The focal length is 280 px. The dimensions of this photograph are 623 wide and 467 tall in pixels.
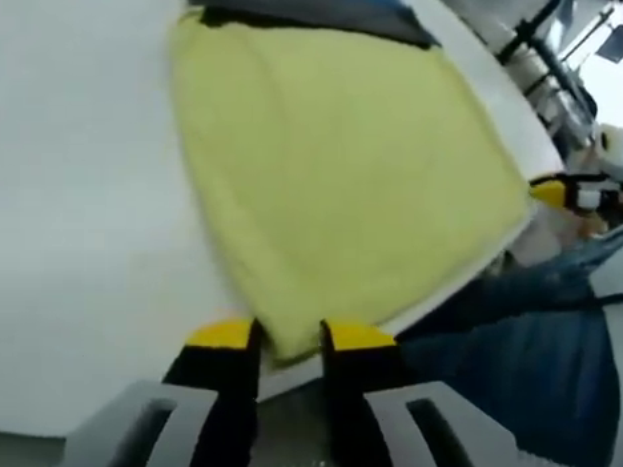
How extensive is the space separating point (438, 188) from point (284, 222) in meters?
0.133

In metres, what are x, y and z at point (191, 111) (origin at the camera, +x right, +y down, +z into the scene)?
(-0.071, -0.072, 0.145)

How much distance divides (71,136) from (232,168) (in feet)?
0.336

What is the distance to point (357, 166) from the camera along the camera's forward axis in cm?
17.9

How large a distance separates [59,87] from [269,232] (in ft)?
0.581

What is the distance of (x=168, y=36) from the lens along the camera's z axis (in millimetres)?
158

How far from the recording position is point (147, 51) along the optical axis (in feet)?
0.484

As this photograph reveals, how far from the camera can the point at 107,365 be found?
0.303 feet

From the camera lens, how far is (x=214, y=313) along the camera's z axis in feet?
0.395

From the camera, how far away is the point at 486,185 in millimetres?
241

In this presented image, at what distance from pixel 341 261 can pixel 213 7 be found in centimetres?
22.0

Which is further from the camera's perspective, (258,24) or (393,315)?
(258,24)

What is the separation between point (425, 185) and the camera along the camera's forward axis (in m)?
0.200

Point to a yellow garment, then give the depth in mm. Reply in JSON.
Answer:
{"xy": [342, 155], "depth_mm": 178}

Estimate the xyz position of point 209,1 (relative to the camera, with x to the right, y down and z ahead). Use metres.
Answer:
(-0.084, -0.197, 0.170)

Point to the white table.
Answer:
(9, 155)

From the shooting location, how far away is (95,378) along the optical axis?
0.287ft

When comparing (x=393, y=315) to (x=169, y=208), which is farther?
(x=393, y=315)

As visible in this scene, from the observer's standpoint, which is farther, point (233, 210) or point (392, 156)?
point (392, 156)
